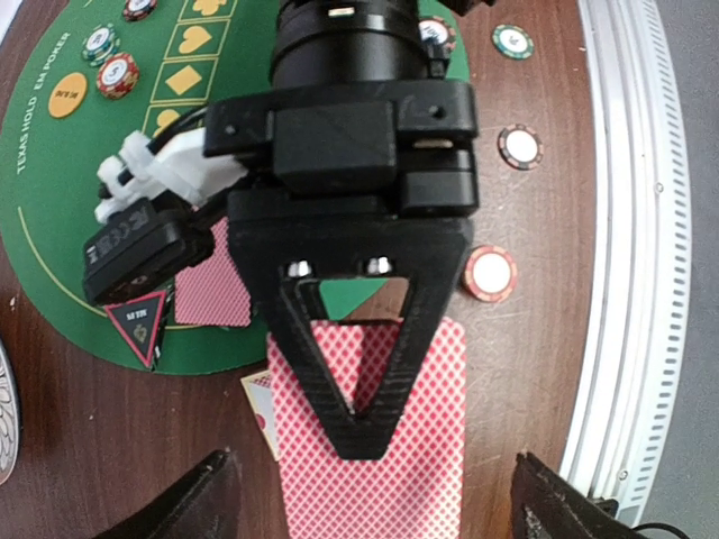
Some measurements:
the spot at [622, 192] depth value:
28 centimetres
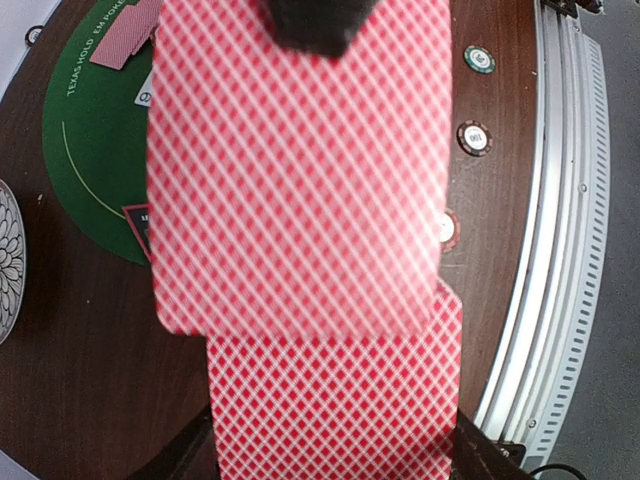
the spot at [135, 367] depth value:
28 centimetres
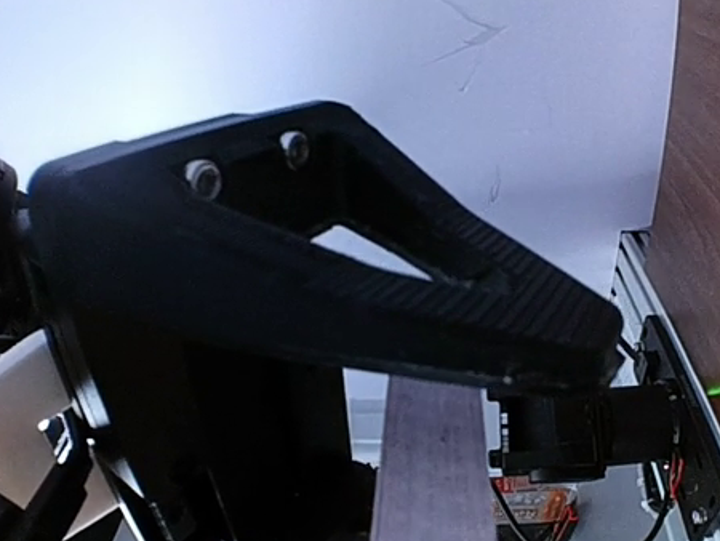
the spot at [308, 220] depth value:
10 centimetres
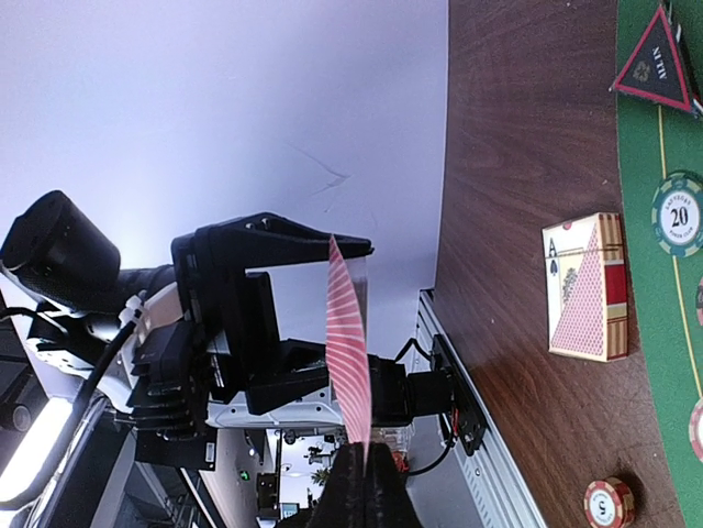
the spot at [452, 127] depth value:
47 centimetres
